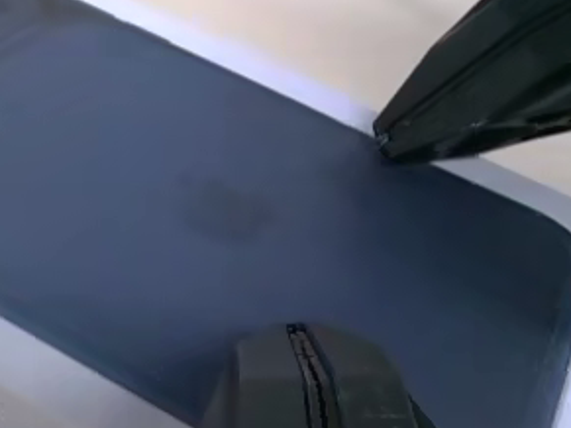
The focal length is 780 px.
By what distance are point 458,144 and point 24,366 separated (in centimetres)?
8.4

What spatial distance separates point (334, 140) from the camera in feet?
0.490

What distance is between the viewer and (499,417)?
0.110 metres

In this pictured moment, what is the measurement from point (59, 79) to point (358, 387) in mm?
99

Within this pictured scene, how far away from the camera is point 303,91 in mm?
160

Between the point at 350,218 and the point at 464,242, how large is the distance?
20 mm

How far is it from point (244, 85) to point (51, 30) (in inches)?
1.63

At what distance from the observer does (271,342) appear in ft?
0.290

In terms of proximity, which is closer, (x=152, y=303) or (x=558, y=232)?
(x=152, y=303)

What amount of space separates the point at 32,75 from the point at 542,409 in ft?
0.349

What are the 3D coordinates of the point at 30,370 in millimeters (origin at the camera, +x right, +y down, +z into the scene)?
(-33, 20, 99)

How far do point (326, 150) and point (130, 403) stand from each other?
0.219 feet

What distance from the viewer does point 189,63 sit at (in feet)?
0.527

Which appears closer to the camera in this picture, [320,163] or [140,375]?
[140,375]

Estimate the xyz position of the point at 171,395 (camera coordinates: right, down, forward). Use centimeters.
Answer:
(-1.5, 2.4, 9.9)

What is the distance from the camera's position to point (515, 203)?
147 millimetres

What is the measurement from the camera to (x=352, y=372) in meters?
0.077

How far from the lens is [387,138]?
146 mm

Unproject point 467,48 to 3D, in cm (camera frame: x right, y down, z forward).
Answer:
(3.2, -2.9, 14.2)

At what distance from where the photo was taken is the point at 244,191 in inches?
5.26
